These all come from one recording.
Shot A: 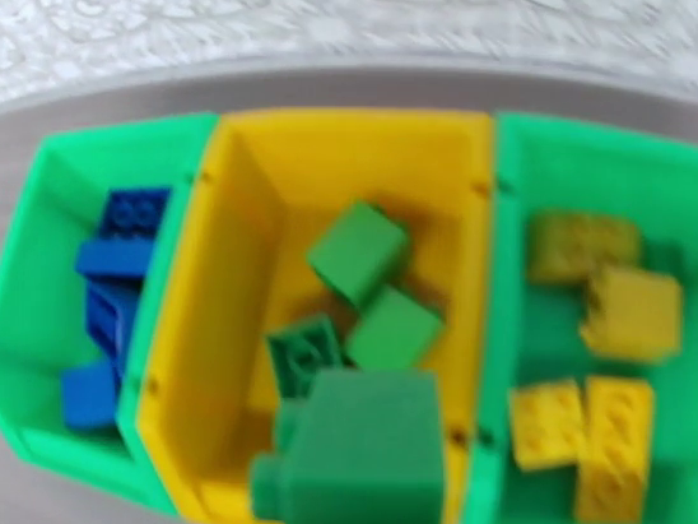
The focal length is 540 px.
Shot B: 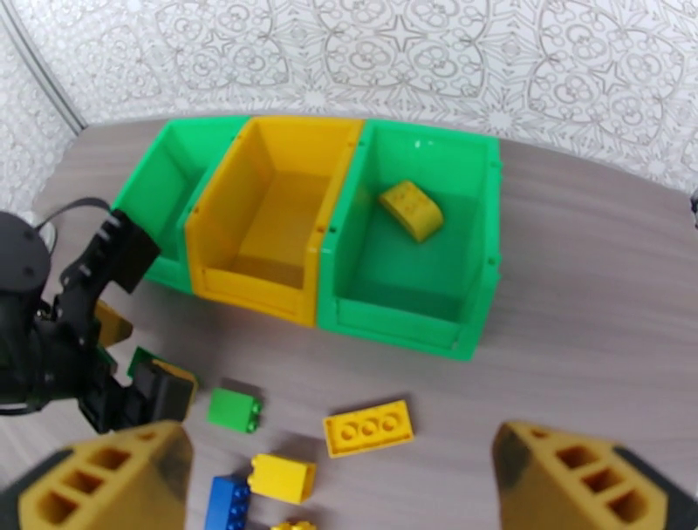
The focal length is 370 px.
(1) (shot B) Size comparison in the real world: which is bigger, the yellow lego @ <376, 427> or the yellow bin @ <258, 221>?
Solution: The yellow bin.
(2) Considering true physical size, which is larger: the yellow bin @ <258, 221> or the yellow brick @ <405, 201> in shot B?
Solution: The yellow bin.
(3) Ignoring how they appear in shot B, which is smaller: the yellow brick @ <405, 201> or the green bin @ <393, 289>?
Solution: The yellow brick.
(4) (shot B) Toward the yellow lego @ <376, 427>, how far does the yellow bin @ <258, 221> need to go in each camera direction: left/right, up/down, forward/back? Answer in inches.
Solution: 4.5 in to the right; 6.5 in down; 4.5 in back.
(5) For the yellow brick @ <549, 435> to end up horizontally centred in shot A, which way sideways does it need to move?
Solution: Left.
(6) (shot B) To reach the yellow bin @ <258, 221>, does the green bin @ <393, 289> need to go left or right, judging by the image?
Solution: Left.
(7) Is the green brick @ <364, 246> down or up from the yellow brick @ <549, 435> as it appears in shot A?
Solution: Up.
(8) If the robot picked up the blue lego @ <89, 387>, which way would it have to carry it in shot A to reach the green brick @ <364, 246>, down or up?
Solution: Up.
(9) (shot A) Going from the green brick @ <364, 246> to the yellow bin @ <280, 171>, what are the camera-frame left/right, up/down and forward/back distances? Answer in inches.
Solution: 1.6 in to the left; 1.5 in up; 0.4 in forward.
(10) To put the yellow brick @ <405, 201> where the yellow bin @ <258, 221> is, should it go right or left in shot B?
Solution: Left.
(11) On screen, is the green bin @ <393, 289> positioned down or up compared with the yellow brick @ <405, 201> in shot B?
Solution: Down.
